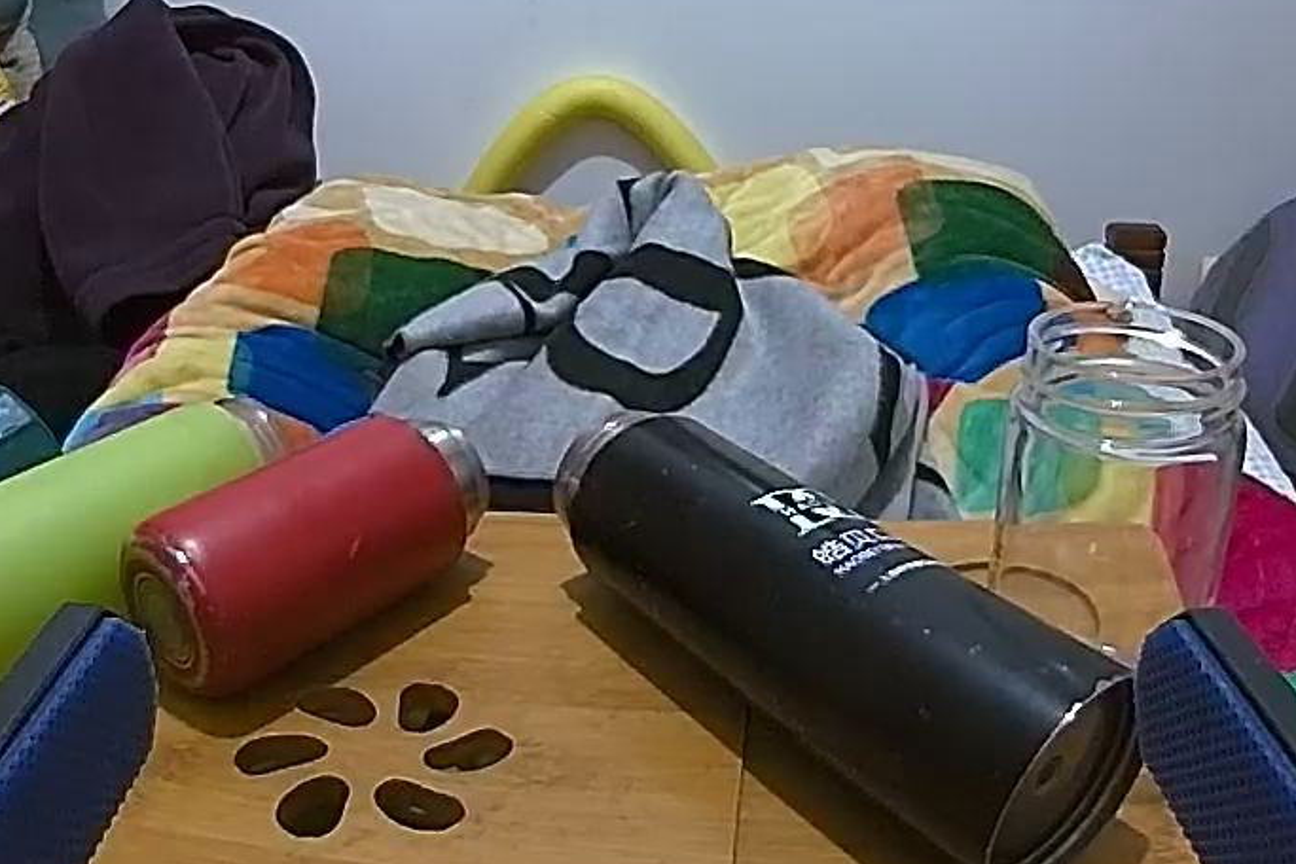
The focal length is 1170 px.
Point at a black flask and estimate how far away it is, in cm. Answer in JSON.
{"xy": [853, 648], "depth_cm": 28.2}
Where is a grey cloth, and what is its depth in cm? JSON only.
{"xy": [645, 343], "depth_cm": 68.9}
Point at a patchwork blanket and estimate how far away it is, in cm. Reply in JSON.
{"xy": [967, 249], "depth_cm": 98.9}
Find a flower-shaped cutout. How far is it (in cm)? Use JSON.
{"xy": [379, 762], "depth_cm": 31.7}
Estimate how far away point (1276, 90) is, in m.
1.80
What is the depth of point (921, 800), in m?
0.25
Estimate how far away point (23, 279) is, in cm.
104.4
